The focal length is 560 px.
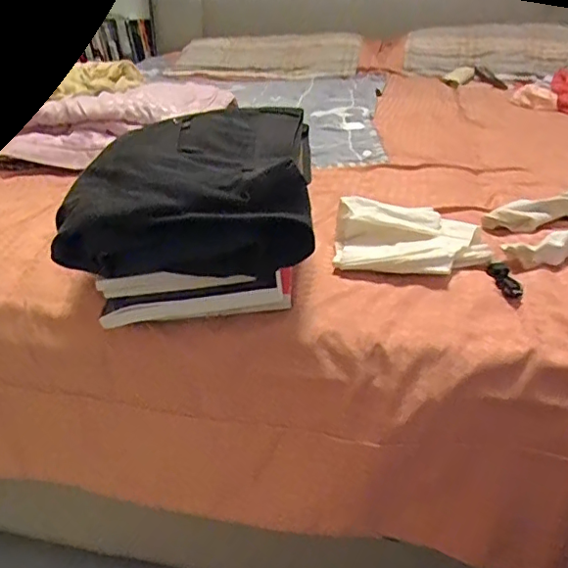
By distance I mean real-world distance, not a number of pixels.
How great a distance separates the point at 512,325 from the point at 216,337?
0.27 metres

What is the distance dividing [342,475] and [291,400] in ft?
0.30

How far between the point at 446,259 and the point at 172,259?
0.859ft

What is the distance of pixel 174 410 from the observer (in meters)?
0.57

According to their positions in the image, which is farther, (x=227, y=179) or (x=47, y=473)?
(x=47, y=473)

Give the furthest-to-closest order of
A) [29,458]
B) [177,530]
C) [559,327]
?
[177,530], [29,458], [559,327]

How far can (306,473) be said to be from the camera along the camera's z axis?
557mm

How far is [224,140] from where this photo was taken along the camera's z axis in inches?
22.17

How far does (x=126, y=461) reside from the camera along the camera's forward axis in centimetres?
61.6

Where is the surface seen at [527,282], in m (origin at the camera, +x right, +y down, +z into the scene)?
(0.237, -0.001, 0.540)

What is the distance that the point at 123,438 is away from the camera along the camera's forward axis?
1.983ft

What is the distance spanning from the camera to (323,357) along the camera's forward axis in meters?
0.51

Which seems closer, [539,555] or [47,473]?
[539,555]

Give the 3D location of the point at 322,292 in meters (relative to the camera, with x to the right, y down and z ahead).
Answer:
(0.038, 0.008, 0.552)

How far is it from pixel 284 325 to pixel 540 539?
311 millimetres

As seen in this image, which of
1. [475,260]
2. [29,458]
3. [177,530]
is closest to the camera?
[475,260]

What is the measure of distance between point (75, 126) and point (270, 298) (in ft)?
2.09

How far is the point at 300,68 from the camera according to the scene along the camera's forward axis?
2485 millimetres

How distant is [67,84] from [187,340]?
2.496 feet

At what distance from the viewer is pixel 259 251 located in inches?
19.41

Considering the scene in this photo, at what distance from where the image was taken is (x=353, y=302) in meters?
0.54

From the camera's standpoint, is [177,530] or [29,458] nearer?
[29,458]

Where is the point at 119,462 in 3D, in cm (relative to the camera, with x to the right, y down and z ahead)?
(-18.3, 19.9, 61.9)
